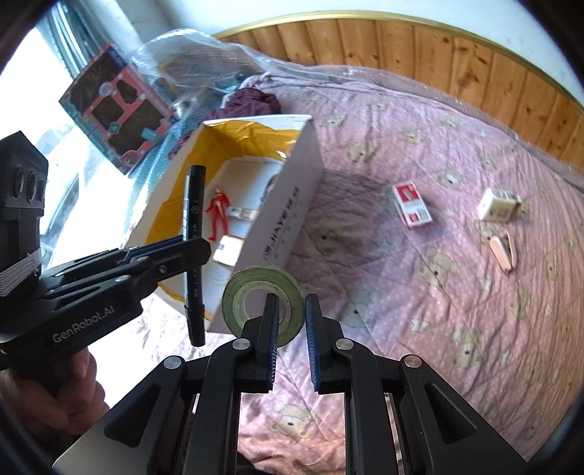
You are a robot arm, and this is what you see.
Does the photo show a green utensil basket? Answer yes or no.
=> no
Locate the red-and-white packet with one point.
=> (411,205)
